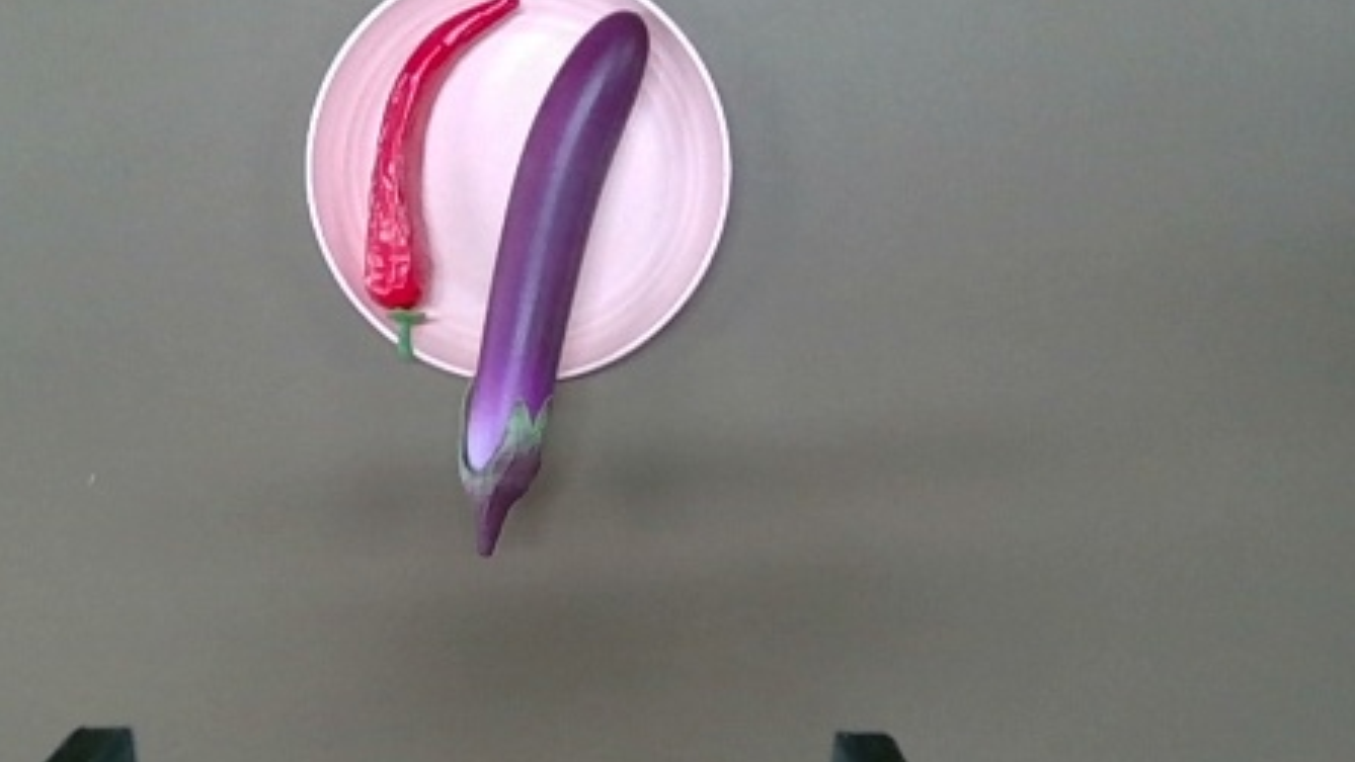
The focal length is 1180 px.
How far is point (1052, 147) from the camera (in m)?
0.55
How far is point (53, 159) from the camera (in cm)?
57.6
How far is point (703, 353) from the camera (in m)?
0.57
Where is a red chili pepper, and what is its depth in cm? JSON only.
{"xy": [393, 241], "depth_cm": 54.7}
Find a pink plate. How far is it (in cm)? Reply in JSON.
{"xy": [663, 201], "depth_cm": 55.4}
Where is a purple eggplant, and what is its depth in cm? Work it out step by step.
Position in the image: (575, 132)
Opposite edges: (474, 517), (608, 16)
Size in pixels = √((608 − 474)² + (517 − 16)²) = 519 px
Real size ≈ 23.4 cm
Depth = focal length × real size / size in pixels = 1180 × 23.4 / 519 = 53.2 cm
